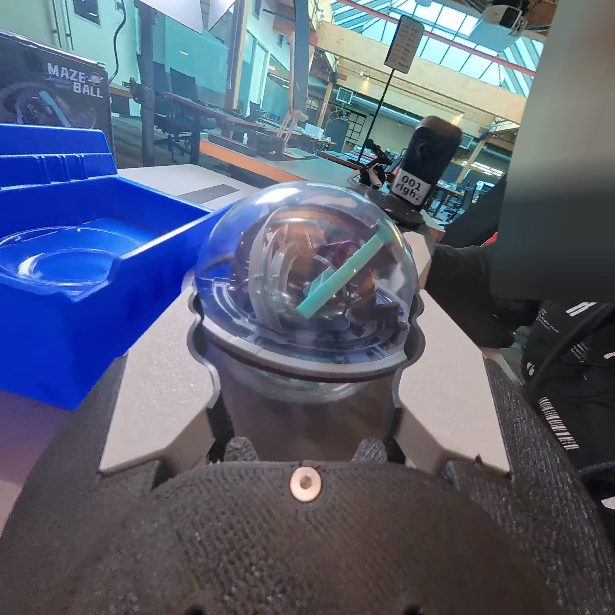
- Give me the range from the camera to pixel (521, 48). Report lengths in mm.
- 4551 mm
- By how much does the camera's distance to pixel (292, 250) exceed its distance to pixel (404, 445)? Report lengths in mm.
- 60 mm
- Depth to pixel (271, 430), please. Report lengths in mm.
- 186 mm
- Is pixel (144, 68) more than 320 mm from where the picture was taken? Reply YES or NO.
- YES
- From the camera, how far is pixel (351, 307)? Report lengths in mm.
- 129 mm
- 90 mm — is pixel (2, 404) closer than that to the camera? Reply YES or NO.
- NO
